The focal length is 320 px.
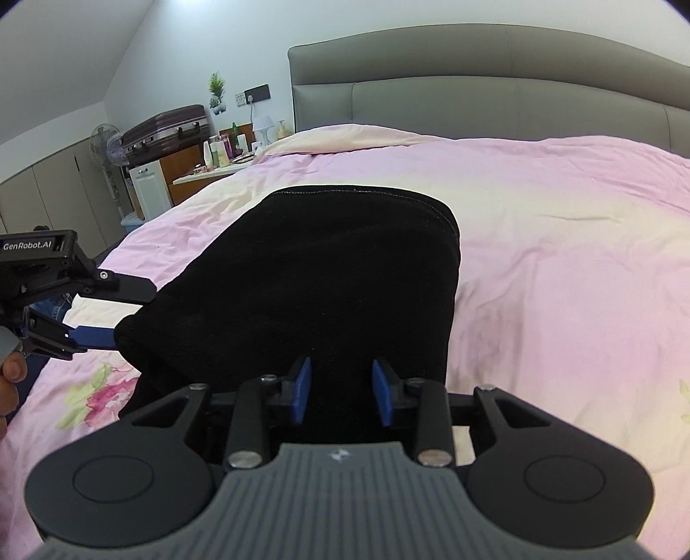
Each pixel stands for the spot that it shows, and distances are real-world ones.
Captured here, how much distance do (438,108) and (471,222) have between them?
81.4 centimetres

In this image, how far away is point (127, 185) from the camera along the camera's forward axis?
2.18 meters

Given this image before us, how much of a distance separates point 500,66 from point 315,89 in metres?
0.81

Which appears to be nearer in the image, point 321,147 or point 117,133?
point 321,147

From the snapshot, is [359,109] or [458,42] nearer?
[458,42]

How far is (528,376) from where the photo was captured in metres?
0.24

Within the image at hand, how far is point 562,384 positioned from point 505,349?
6.5cm

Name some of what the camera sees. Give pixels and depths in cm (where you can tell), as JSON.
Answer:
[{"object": "bed", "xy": [561, 259], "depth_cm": 36.5}, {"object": "black pants", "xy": [324, 276]}]

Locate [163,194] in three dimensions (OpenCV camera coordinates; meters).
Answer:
(-1.070, -0.550, 1.650)

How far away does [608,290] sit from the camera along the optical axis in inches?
11.62

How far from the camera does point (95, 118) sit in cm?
200.6

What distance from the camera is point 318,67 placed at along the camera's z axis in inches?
48.08

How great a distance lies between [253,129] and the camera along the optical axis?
1612mm

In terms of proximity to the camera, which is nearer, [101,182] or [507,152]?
[507,152]

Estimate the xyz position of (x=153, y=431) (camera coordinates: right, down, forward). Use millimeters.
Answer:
(-42, 32, 57)

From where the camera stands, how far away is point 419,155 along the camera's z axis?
78.2cm

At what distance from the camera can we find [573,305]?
0.957 feet

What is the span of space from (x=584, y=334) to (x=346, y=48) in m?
1.42
